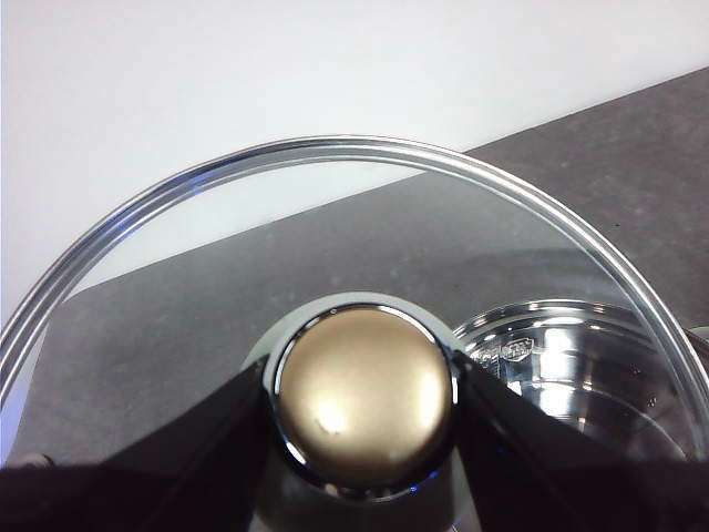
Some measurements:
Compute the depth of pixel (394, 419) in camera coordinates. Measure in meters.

0.101 meters

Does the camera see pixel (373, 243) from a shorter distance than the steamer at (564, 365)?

no

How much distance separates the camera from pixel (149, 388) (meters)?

0.628 meters

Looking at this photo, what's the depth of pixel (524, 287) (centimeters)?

61.7 centimeters

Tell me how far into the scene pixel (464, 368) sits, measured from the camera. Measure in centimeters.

11.8 centimeters

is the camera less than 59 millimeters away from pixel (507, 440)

no

